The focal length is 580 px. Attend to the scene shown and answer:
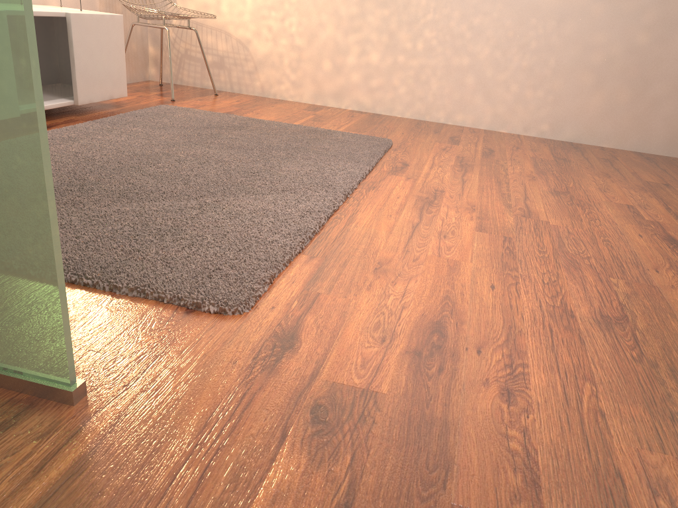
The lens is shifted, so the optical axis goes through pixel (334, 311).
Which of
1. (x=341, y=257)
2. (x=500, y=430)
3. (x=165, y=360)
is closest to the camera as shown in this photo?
(x=500, y=430)

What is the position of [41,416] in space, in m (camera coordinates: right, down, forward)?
(-0.43, 0.16, 0.86)

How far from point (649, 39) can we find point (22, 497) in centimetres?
382

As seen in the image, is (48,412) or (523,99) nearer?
(48,412)

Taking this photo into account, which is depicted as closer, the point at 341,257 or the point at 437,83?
the point at 341,257

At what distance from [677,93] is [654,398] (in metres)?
3.05

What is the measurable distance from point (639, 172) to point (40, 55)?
122 inches

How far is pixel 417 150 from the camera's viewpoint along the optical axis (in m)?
2.90

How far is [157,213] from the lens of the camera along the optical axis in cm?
163

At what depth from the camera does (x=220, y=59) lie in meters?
3.93

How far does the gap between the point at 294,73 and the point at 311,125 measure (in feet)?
2.82

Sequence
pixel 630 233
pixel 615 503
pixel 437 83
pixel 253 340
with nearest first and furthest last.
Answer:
pixel 615 503 < pixel 253 340 < pixel 630 233 < pixel 437 83

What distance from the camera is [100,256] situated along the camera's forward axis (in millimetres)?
1330

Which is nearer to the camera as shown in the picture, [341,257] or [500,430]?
[500,430]

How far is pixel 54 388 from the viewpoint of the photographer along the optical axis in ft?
2.89

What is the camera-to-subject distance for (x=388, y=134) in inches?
126

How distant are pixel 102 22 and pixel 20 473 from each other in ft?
8.76

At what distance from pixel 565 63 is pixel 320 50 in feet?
4.94

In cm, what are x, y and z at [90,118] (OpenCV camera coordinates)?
(-116, -91, 277)

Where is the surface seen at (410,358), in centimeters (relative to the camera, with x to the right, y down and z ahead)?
(14, 9, 112)

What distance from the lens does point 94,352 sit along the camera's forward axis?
1.02 m

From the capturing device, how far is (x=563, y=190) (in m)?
2.46

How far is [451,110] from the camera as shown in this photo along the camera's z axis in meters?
3.72
